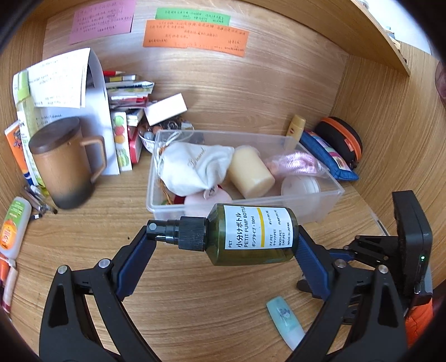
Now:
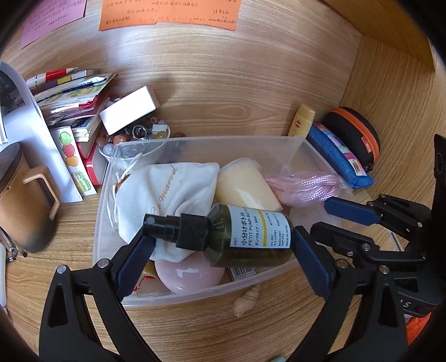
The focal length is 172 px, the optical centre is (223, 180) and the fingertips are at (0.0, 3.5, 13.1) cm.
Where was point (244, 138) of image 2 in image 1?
[249, 135]
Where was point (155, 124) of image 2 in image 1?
[183, 122]
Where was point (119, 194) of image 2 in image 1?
[165, 157]
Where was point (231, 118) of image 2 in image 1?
[239, 124]
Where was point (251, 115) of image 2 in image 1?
[254, 123]
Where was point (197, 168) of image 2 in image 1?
[219, 147]
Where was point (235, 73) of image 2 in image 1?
[242, 89]
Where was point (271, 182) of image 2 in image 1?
[267, 162]
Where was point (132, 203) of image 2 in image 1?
[175, 162]
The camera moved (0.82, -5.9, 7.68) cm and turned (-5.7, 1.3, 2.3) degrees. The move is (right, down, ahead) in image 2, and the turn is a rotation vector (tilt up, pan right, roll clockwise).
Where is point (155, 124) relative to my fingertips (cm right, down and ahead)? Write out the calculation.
Match in image 1: (183, 122)
Lens distortion: too large to triangulate
Depth ≈ 22.6 cm
Right of the camera ≈ -9.8 cm
Down from the camera ≈ -8.1 cm
Offset = (right, down, depth) - fingertips = (-9.8, -8.1, 22.6) - (0.0, 3.5, 13.1) = (-9.8, -11.6, 9.5) cm
Would closing now pinch that exact spot? no
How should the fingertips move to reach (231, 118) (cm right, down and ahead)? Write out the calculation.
Match in image 1: (239, 124)
Lens distortion: small
Without the rotation = (239, 124) rotated by (5.7, -1.3, -2.3) degrees = (233, 104)
Parallax in y = 104 - 118 = -14 px
Pixels from centre = 104 - 180 = -76 px
Depth = (focal length · move down - pixels from centre · move ahead) / parallax = (172 · (-5.9) - (-76) · 7.68) / (-14) = (-1014.8 - (-583.68)) / (-14) = -431.12 / (-14) = 30.8 cm
Right of the camera ≈ 1.5 cm
Down from the camera ≈ -11.8 cm
Offset = (right, down, depth) - fingertips = (1.5, -11.8, 30.8) - (0.0, 3.5, 13.1) = (1.5, -15.3, 17.7) cm
Would closing now pinch that exact spot? no
